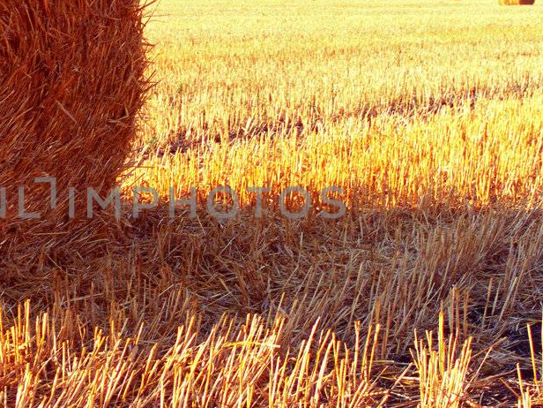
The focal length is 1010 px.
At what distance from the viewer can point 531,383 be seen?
3.41 m

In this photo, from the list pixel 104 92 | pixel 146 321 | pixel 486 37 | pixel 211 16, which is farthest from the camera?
pixel 211 16

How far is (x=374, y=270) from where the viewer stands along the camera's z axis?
165 inches

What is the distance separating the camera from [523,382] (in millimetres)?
3359

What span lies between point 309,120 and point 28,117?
146 inches

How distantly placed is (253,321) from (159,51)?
9316 millimetres

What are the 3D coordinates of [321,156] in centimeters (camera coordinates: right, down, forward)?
(27, -27, 578)

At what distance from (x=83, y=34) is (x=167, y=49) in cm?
862

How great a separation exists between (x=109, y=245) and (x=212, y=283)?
2.00 feet

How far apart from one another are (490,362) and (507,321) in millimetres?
381

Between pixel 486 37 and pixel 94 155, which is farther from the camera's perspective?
pixel 486 37

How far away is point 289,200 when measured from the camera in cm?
513

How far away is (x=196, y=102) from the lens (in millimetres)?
8009

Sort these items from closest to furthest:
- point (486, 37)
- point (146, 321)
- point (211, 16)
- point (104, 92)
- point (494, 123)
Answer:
point (146, 321) → point (104, 92) → point (494, 123) → point (486, 37) → point (211, 16)

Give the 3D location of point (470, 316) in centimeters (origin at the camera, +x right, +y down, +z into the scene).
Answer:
(75, 43, 398)

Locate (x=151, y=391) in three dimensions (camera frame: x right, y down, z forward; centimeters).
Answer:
(-37, 58, 311)

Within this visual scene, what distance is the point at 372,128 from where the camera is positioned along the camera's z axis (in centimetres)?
718

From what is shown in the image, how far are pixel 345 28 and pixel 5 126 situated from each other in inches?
548

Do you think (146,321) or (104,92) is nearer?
(146,321)

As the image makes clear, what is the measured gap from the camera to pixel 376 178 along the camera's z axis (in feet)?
17.6

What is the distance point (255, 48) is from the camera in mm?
13167

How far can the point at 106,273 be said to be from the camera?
13.4 ft

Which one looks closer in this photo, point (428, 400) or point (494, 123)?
point (428, 400)
